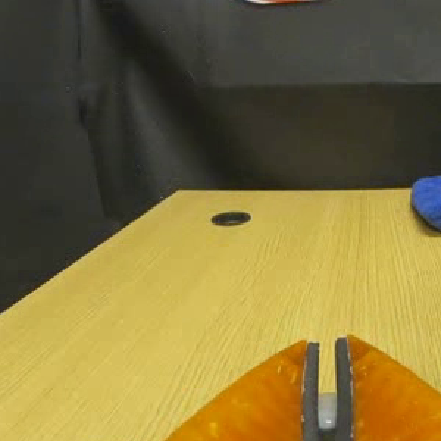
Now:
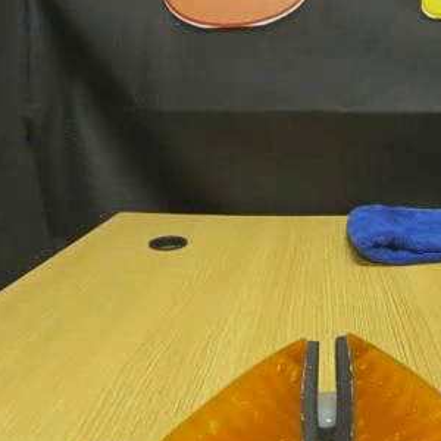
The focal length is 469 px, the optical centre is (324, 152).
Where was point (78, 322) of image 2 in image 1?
[147, 299]
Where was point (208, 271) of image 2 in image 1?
[274, 245]
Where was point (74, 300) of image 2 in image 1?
[140, 277]
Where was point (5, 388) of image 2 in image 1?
[72, 369]
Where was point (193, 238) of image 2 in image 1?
[256, 214]
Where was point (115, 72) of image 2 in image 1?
[170, 51]
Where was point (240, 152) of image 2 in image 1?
[301, 127]
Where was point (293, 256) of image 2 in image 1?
[360, 228]
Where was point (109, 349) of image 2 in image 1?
[182, 324]
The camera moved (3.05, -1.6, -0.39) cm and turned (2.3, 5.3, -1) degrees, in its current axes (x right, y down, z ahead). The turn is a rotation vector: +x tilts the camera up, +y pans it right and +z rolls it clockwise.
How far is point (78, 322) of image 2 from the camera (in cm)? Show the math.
In image 1: (147, 299)
Lens distortion: too large to triangulate
Depth ~ 37.7 cm
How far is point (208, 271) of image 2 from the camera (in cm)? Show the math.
In image 1: (274, 245)
Lens distortion: too large to triangulate
Depth ~ 53.0 cm
